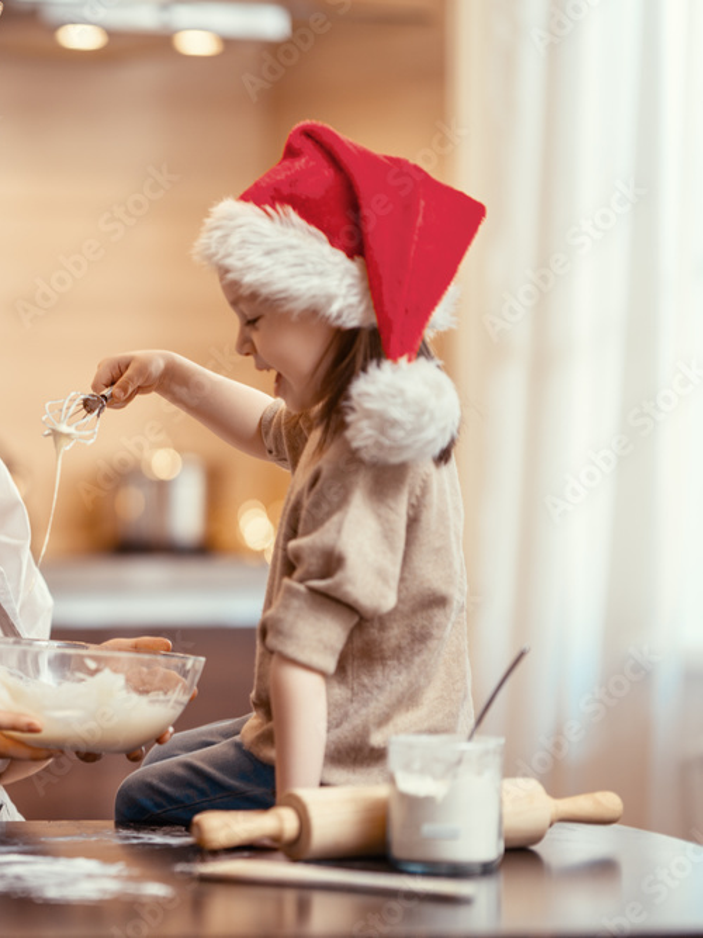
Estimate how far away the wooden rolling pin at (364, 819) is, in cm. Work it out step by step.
Opposite edges: (191, 832), (623, 805)
True size ≈ 36.8 cm
Size in the image = √((623 − 191)² + (832 − 805)²) = 433 px
Focal length ≈ 3270 px
Depth = focal length × true size / size in the image = 3270 × 36.8 / 433 = 277.9 cm
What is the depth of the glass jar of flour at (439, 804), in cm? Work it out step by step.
Opposite edges: (445, 734), (445, 874)
True size ≈ 11.7 cm
Size in the image = 874 − 734 = 140 px
Depth = focal length × true size / size in the image = 3270 × 11.7 / 140 = 273.3 cm
